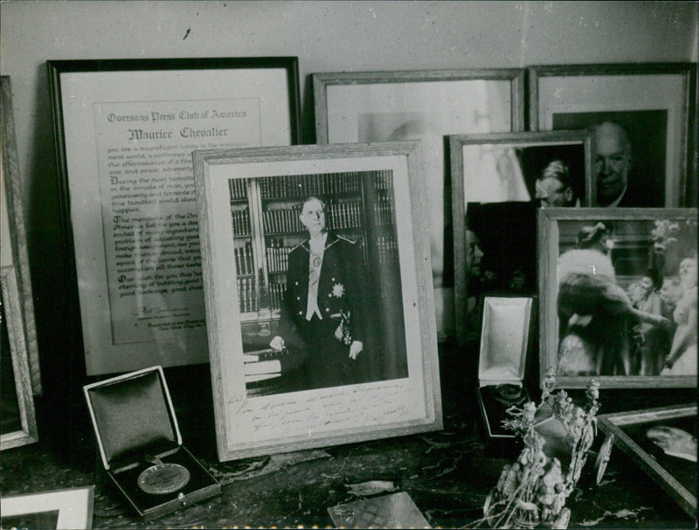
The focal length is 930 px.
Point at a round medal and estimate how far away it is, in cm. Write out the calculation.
Location: (163, 478)
Opposite edges: (138, 483), (189, 474)
Apparent size = √((189 - 138)² + (483 - 474)²) = 52 px
Physical size ≈ 6.0 cm
Distance = focal length · physical size / apparent size = 930 · 6.0 / 52 = 107.3 cm
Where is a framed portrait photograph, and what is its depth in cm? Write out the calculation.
Location: (317, 295)
Opposite edges: (307, 146), (328, 444)
Apparent size = √((328 - 307)² + (444 - 146)²) = 299 px
Physical size ≈ 37.5 cm
Distance = focal length · physical size / apparent size = 930 · 37.5 / 299 = 116.6 cm
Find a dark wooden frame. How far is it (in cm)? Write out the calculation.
Location: (460, 197)
Opposite edges: (457, 340), (530, 133)
Apparent size = √((530 - 457)² + (340 - 133)²) = 219 px
Physical size ≈ 32.2 cm
Distance = focal length · physical size / apparent size = 930 · 32.2 / 219 = 136.7 cm
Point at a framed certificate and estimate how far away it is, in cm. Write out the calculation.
Location: (150, 190)
Opposite edges: (103, 371), (187, 59)
Apparent size = √((187 - 103)² + (371 - 59)²) = 323 px
Physical size ≈ 44.6 cm
Distance = focal length · physical size / apparent size = 930 · 44.6 / 323 = 128.4 cm
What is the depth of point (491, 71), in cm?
136.3
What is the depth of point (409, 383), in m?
1.19
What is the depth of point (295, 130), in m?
1.31
